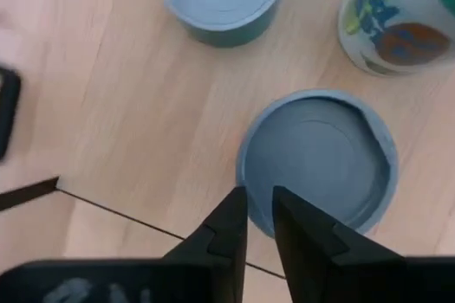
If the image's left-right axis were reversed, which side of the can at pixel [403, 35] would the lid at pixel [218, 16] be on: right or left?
Right.

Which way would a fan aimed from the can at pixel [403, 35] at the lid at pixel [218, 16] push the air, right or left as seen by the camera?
Left.

